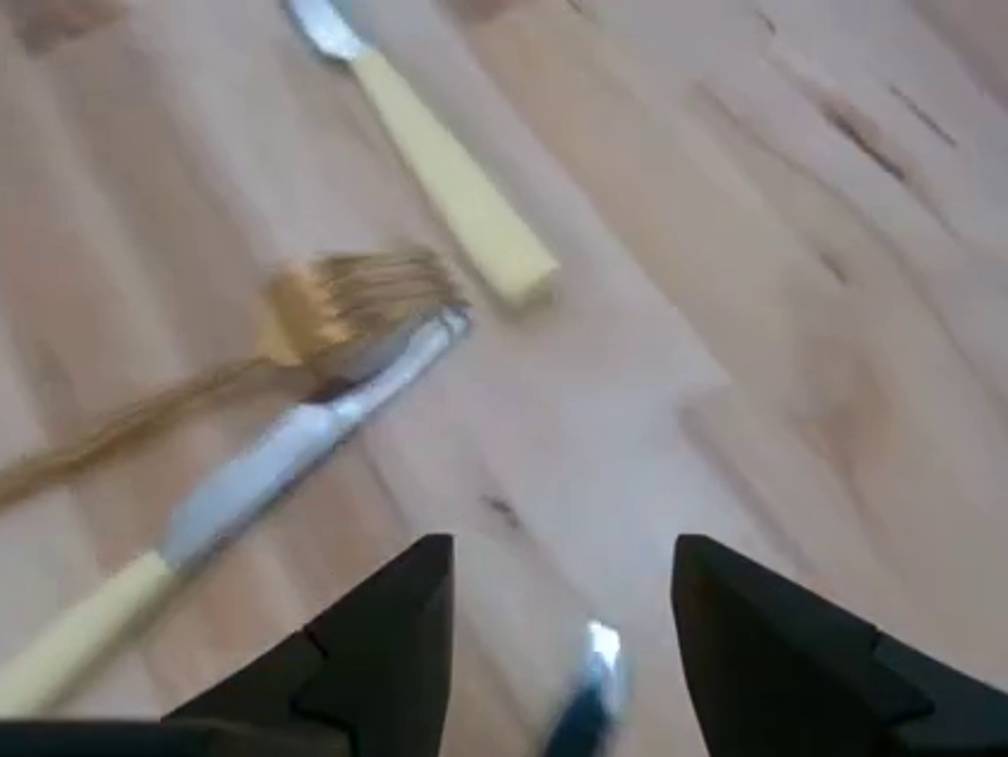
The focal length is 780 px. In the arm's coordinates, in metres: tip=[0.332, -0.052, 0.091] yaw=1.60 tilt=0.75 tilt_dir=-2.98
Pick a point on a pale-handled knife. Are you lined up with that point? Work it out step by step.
Pale-handled knife: at (243, 487)
Spot straight below the gripper: (591, 648)
Error right in the image ≈ -0.094 m
Error up in the image ≈ 0.044 m
Image right, in the arm's axes = (cos(yaw), sin(yaw)) = (cos(1.60), sin(1.60)) = (-0.029, 1.000)
Image up, in the arm's axes = (-sin(yaw), cos(yaw)) = (-1.000, -0.029)
Move = error right · image right + error up · image up = -0.094 · (-0.029, 1.000) + 0.044 · (-1.000, -0.029) = (-0.041, -0.095) m
Goal = tip + move = (0.332, -0.052) + (-0.041, -0.095) = (0.291, -0.147) m
Distance to move = √((-0.041)² + (-0.095)²) = 0.103 m
Lined up (within 0.02 m)? 0.103 ≥ 0.02, so no
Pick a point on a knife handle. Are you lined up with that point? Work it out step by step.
Knife handle: at (80, 638)
Spot straight below the gripper: (591, 648)
Error right in the image ≈ -0.136 m
Error up in the image ≈ 0.003 m
Image right, in the arm's axes = (cos(yaw), sin(yaw)) = (cos(1.60), sin(1.60)) = (-0.029, 1.000)
Image up, in the arm's axes = (-sin(yaw), cos(yaw)) = (-1.000, -0.029)
Move = error right · image right + error up · image up = -0.136 · (-0.029, 1.000) + 0.003 · (-1.000, -0.029) = (0.001, -0.136) m
Goal = tip + move = (0.332, -0.052) + (0.001, -0.136) = (0.333, -0.188) m
Distance to move = √(0.001² + (-0.136)²) = 0.136 m
Lined up (within 0.02 m)? 0.136 ≥ 0.02, so no
